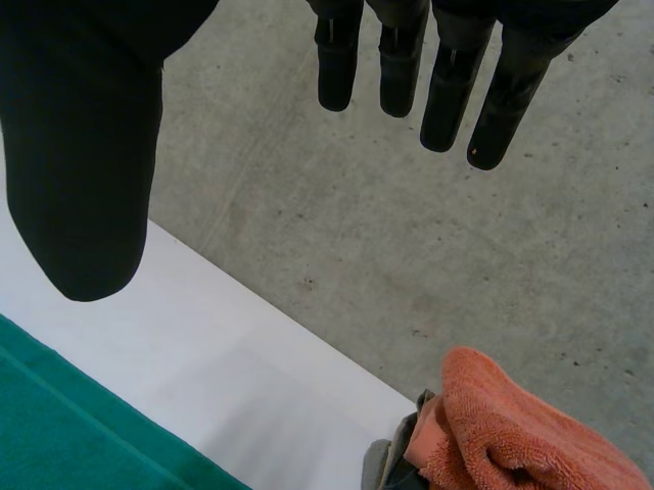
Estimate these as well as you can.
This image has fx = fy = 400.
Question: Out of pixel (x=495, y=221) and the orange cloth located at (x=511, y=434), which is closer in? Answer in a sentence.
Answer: Measured from the camera, the closer of pixel (x=495, y=221) and the orange cloth located at (x=511, y=434) is the orange cloth located at (x=511, y=434).

